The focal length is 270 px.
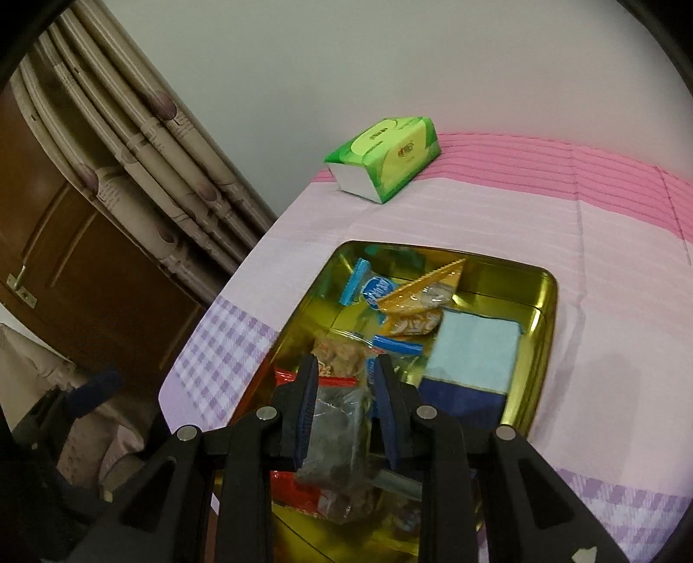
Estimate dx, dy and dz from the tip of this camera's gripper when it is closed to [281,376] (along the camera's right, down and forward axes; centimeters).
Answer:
(-4.9, 2.5, 6.0)

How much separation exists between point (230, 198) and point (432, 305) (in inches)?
35.39

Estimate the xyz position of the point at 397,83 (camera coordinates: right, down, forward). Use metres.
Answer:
(0.083, -0.335, 0.322)

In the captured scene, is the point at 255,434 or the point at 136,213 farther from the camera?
the point at 136,213

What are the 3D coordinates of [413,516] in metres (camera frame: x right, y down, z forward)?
(0.037, 0.123, 0.105)

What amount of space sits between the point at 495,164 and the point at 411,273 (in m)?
0.206

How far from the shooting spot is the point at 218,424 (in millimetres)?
236

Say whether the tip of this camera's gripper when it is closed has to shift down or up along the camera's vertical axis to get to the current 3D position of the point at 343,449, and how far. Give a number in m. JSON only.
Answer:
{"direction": "down", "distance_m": 0.044}

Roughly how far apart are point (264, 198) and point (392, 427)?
97.9 centimetres

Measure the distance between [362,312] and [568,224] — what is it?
8.55 inches

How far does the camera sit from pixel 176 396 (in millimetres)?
294

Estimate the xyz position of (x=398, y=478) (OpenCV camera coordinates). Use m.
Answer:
(0.028, 0.098, 0.115)

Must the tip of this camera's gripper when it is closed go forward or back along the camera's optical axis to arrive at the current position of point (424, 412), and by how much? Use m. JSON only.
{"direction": "back", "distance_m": 0.054}

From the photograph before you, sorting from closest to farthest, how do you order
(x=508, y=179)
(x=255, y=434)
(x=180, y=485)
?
1. (x=180, y=485)
2. (x=255, y=434)
3. (x=508, y=179)

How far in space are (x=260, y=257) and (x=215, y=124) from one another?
0.611 metres

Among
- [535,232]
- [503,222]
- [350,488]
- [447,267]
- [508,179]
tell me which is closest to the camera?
[350,488]

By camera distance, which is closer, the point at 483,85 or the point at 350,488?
the point at 350,488

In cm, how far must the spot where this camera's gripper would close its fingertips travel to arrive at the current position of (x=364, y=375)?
5.9

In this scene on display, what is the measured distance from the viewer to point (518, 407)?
0.437 feet

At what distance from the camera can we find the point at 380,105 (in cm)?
37.9

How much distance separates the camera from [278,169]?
711mm

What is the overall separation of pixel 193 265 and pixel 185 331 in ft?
1.217

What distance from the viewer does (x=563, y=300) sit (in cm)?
15.4

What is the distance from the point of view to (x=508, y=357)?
0.129 m

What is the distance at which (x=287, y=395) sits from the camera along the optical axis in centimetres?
8.9

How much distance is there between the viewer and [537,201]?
0.212 metres

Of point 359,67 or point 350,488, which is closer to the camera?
point 350,488
